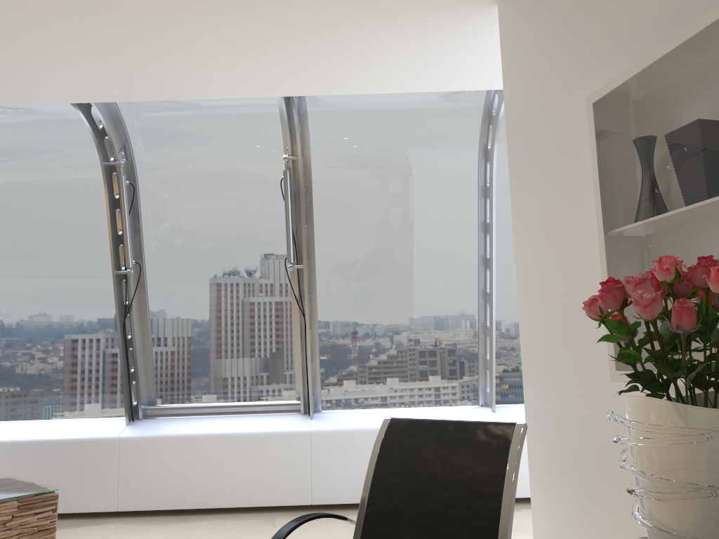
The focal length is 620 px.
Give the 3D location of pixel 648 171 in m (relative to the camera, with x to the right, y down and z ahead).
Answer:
(0.82, -0.28, 1.76)

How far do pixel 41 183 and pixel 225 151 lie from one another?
1.59 meters

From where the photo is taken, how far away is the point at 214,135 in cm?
506

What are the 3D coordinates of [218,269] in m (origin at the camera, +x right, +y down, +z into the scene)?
(-1.22, 0.00, 5.35)

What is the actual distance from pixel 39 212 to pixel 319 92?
2825 mm

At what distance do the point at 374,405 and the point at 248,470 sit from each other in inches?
48.6

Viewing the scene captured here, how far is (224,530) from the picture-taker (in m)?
4.47

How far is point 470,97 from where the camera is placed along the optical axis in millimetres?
4848

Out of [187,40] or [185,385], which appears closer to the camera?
[187,40]

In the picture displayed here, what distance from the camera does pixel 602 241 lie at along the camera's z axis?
1963 millimetres

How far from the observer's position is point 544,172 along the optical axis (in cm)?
263

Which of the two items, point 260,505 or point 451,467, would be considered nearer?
point 451,467

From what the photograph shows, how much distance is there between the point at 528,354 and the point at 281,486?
291 centimetres

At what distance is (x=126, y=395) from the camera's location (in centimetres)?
517

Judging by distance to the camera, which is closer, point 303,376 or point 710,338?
point 710,338

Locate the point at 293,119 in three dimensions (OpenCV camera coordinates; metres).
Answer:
(-0.52, -1.19, 4.93)

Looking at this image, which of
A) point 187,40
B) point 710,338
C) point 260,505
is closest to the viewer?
point 710,338

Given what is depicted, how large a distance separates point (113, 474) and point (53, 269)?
1.80 metres

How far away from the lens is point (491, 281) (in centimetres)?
514

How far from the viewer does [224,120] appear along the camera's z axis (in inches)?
195

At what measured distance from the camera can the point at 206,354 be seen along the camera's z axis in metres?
5.46

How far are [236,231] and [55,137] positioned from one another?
1.62m

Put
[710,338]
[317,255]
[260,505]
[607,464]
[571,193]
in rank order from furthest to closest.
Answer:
[317,255] > [260,505] > [571,193] > [607,464] > [710,338]
